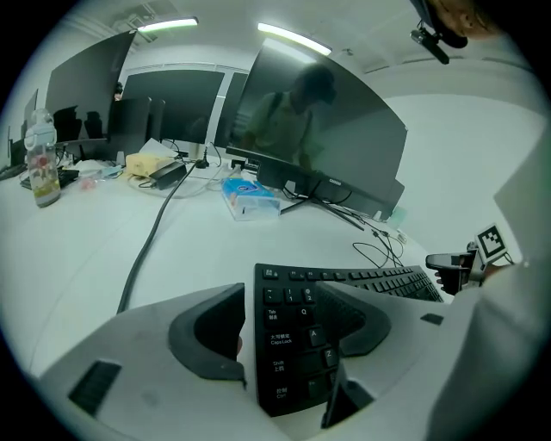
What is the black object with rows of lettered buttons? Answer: A keyboard
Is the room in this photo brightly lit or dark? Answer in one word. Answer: Bright
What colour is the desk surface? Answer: White
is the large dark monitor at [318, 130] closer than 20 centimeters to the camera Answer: no
